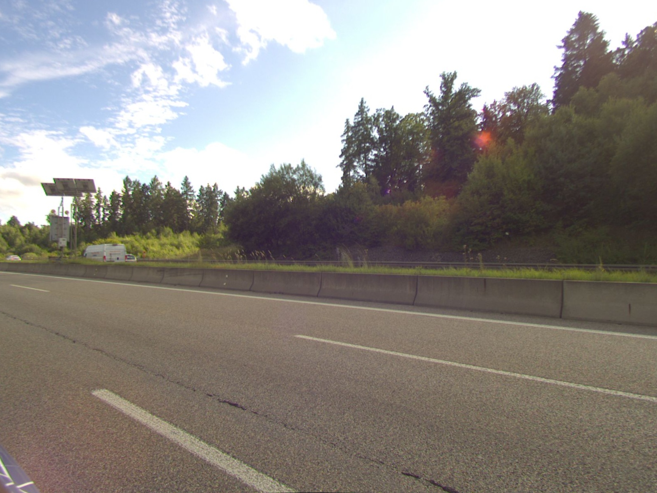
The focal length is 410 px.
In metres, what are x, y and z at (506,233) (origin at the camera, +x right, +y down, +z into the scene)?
(14.44, -1.04, 33.67)

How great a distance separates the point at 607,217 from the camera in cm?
3023

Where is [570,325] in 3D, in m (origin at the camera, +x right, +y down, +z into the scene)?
(4.73, 1.49, 8.16)

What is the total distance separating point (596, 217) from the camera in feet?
100

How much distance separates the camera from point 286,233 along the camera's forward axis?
169 feet

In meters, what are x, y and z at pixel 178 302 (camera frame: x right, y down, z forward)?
(-4.70, 1.70, 12.68)

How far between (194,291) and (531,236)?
1056 inches

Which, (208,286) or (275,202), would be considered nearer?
(208,286)

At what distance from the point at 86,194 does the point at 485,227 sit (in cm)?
3187

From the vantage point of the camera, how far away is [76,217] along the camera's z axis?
31442 millimetres

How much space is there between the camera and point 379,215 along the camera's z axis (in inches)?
1669

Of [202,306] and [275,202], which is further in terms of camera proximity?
[275,202]

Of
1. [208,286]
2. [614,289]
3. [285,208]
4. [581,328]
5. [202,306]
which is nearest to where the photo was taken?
[581,328]

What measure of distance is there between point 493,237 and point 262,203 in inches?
980

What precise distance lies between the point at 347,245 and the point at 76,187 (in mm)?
25445

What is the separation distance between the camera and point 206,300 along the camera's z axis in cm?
1313

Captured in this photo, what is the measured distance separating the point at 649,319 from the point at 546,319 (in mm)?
1714

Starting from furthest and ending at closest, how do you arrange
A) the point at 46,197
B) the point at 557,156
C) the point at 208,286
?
the point at 46,197 > the point at 557,156 > the point at 208,286

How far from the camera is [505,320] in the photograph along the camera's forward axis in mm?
8823

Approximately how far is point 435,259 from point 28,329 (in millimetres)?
31479

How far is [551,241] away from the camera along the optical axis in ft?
103

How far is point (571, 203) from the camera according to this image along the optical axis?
3063 cm

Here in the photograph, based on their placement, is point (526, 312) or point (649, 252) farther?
point (649, 252)
